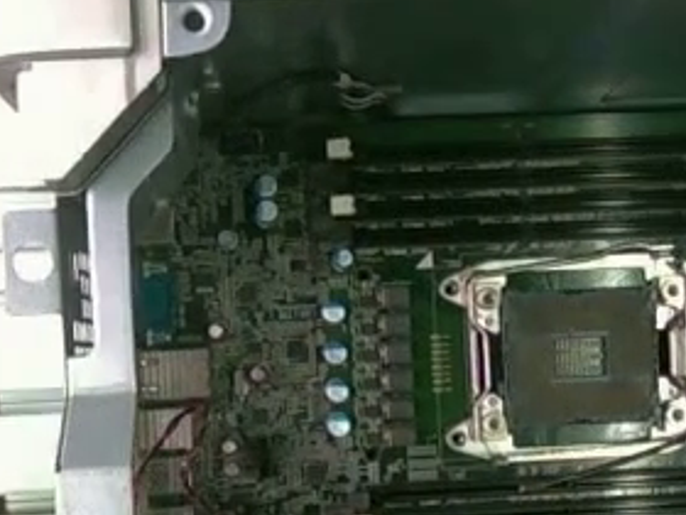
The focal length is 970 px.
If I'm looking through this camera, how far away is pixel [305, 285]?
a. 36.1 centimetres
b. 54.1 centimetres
a.
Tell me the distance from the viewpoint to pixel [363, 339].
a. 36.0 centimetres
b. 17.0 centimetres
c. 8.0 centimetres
a.
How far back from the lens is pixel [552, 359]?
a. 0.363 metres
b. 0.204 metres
a.
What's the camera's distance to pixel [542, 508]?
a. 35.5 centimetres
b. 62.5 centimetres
a.
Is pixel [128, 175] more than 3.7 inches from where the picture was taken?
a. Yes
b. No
a.
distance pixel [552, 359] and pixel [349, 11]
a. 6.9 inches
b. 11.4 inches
a.
